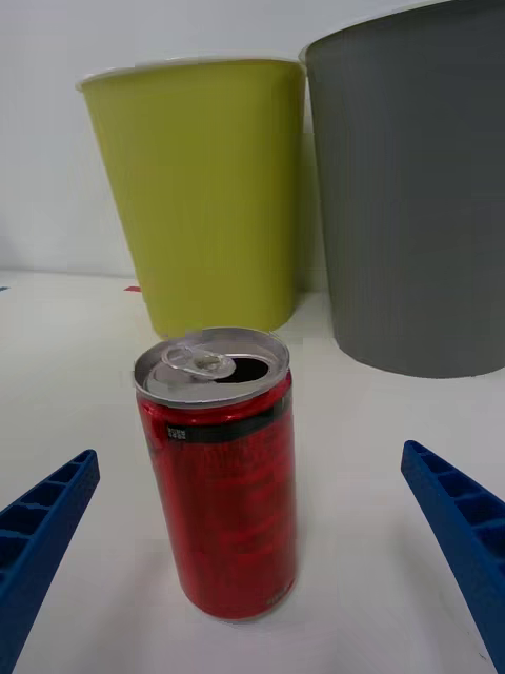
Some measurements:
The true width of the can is 1.9 in.
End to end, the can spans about 4.4 in.
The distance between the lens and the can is 5.0 in.
